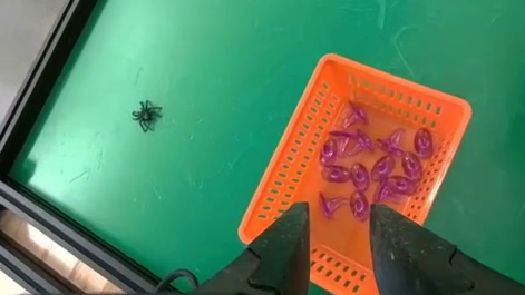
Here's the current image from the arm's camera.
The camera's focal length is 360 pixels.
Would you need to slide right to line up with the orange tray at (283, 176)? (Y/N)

N.

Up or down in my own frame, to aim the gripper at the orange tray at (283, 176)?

down

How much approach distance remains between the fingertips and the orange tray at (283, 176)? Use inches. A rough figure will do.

6

